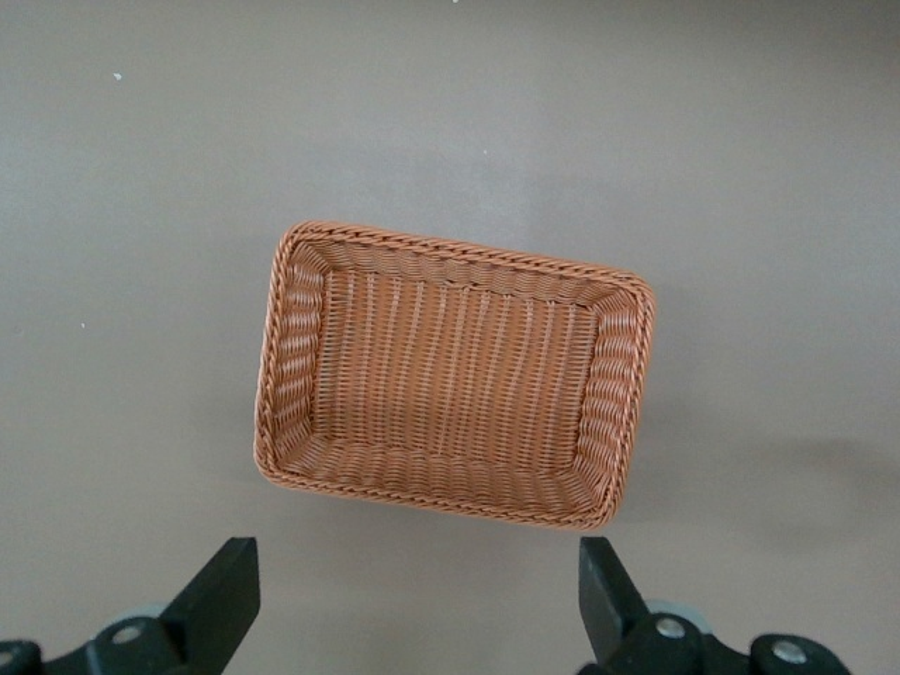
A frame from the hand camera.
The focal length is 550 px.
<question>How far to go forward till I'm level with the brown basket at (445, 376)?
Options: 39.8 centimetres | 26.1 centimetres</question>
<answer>39.8 centimetres</answer>
